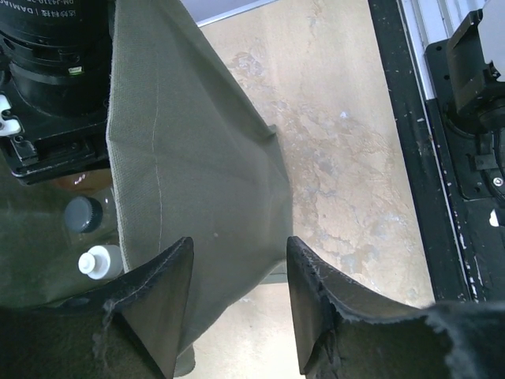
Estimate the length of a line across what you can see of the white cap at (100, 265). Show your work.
Actual span ≈ 2.9 cm
Edge pixels: (99, 245), (101, 278)
Span in pixels = √((101 − 99)² + (278 − 245)²) = 33 px
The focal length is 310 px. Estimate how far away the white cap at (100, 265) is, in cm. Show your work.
Distance from the camera = focal length × actual span ÷ span in pixels = 310 × 2.9 ÷ 33 = 27.2 cm
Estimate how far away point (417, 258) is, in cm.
36.2
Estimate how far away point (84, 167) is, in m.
0.232
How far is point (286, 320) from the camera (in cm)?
39.4
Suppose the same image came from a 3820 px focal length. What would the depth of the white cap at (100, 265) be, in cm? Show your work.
Distance from the camera = focal length × actual span ÷ span in pixels = 3820 × 2.9 ÷ 33 = 335.7 cm
